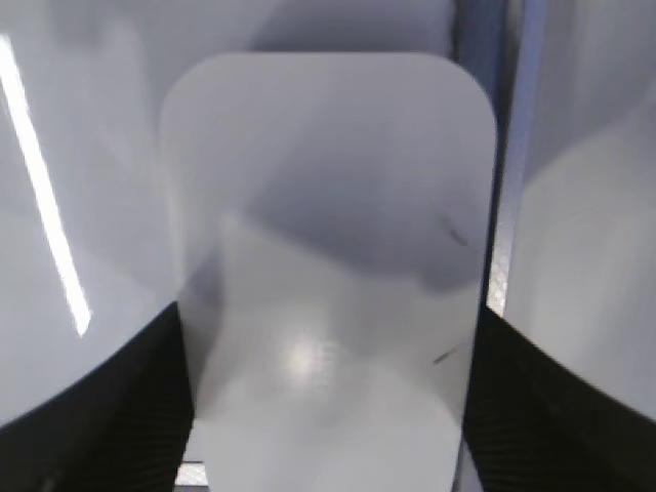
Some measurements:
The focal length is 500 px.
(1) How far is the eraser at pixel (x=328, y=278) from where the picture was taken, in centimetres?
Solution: 9.9 cm.
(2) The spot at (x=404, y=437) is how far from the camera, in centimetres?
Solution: 10.9 cm.
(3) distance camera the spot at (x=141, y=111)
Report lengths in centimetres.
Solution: 12.3 cm.
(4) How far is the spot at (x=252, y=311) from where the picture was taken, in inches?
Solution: 4.0 in.
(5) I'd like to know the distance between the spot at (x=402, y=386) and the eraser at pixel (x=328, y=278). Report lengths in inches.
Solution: 1.1 in.
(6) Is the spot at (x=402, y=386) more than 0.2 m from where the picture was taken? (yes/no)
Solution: No.
